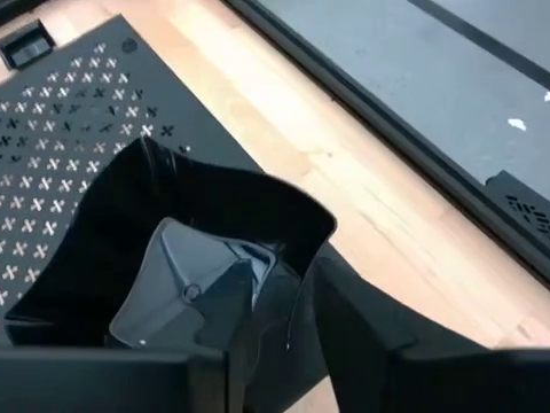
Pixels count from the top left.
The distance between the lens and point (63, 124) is 18.2cm.
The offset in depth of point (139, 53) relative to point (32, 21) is -24.9cm.
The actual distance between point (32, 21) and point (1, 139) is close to 37.8cm.
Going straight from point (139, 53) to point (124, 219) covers 11.2cm.
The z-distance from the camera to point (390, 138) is 35.1cm.
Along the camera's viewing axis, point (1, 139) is 18.0cm out.
